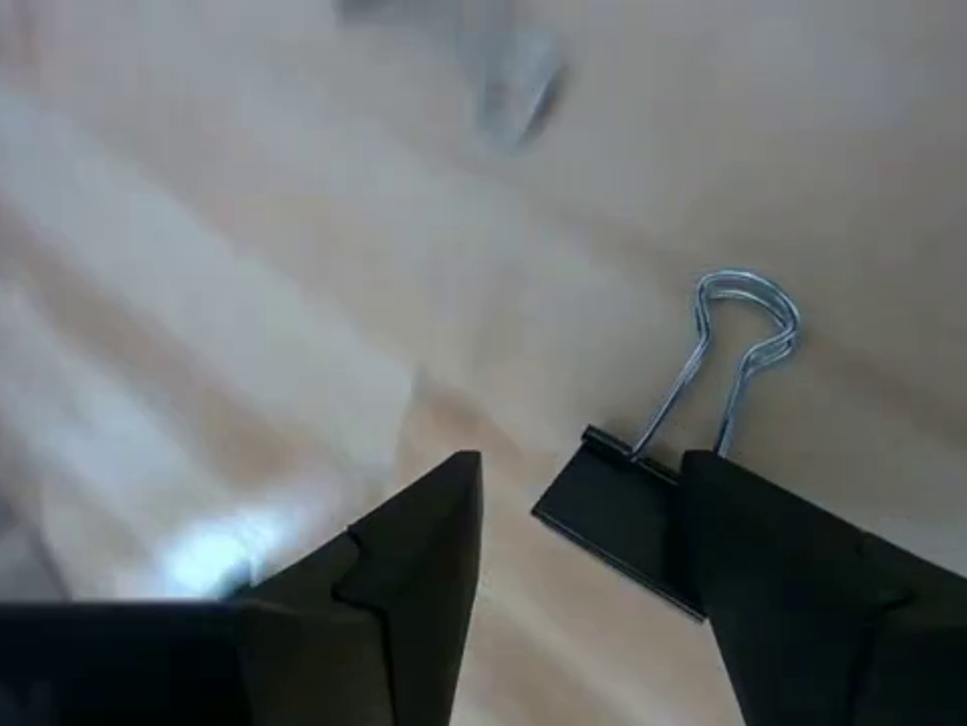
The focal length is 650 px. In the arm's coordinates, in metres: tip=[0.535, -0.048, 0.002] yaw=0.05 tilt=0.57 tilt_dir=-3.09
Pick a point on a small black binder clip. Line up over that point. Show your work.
Small black binder clip: at (579, 513)
Spot straight below the gripper: (588, 483)
Gap right in the picture ≈ 0.003 m
Gap up in the picture ≈ 0.000 m
Picture right, in the arm's axes = (cos(yaw), sin(yaw)) = (cos(0.05), sin(0.05)) = (0.999, 0.050)
Picture up, in the arm's axes = (-sin(yaw), cos(yaw)) = (-0.050, 0.999)
Move = gap right * picture right + gap up * picture up = 0.003 * (0.999, 0.050) + 0.000 * (-0.050, 0.999) = (0.003, 0.000) m
New position = tip + move = (0.535, -0.048) + (0.003, 0.000) = (0.538, -0.048) m
Distance to move = sqrt(0.003^2 + 0.000^2) = 0.003 m
Lined up to begin with (within 0.02 m)? 0.003 < 0.02, so yes
